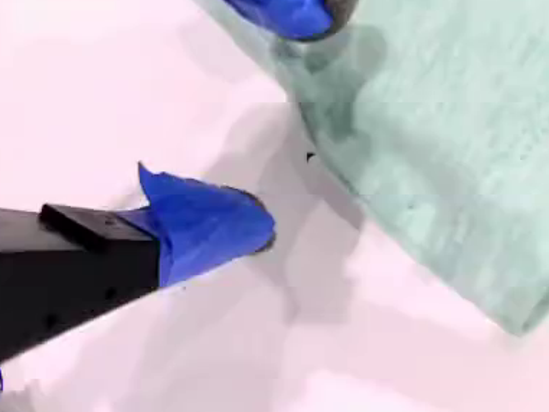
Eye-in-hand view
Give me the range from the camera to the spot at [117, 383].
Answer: 17.4 cm.
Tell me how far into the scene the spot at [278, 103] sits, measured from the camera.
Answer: 15.6 cm.
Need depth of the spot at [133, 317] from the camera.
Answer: 17.2 cm.
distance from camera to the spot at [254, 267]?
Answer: 15.6 cm.
